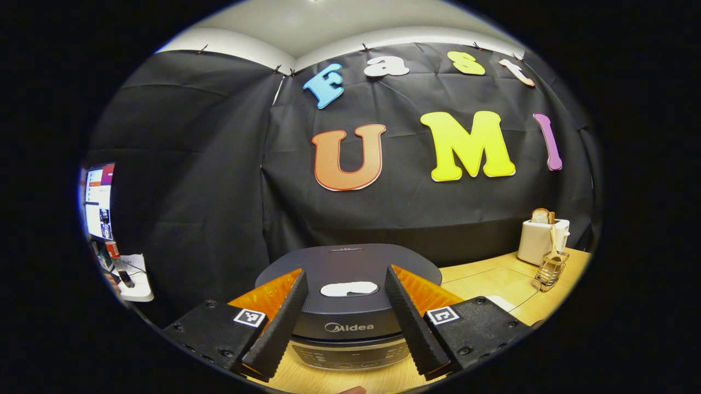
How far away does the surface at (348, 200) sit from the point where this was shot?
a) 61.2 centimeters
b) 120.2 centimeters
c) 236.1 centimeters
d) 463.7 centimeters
a
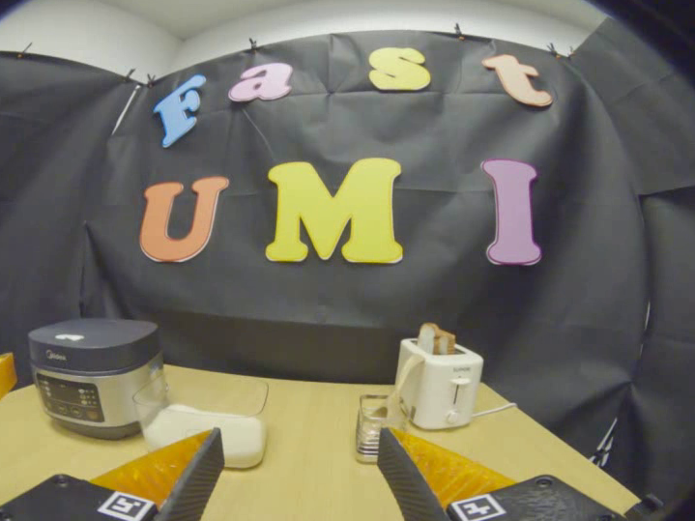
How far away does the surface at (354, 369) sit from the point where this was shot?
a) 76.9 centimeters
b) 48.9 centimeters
a
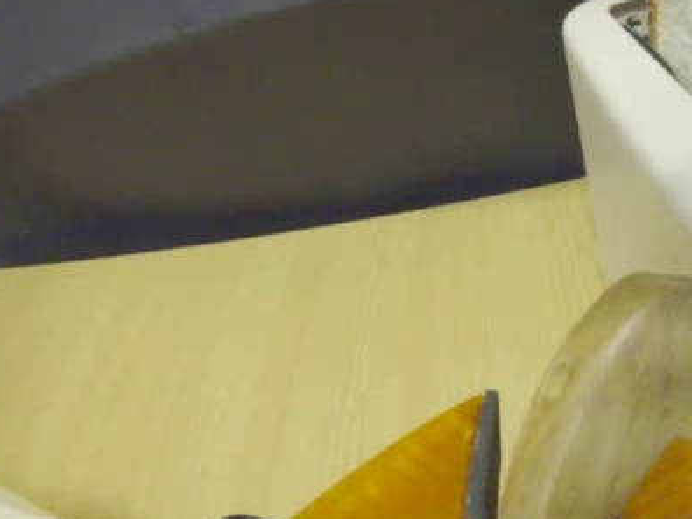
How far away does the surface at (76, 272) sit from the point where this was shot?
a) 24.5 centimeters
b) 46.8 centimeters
b
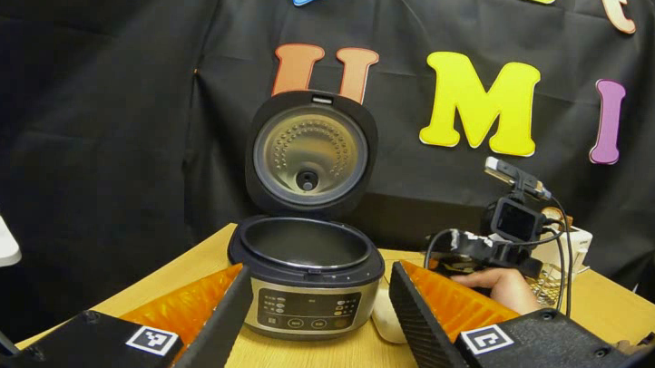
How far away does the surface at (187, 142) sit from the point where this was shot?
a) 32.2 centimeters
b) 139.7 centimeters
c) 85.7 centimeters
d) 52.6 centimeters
c
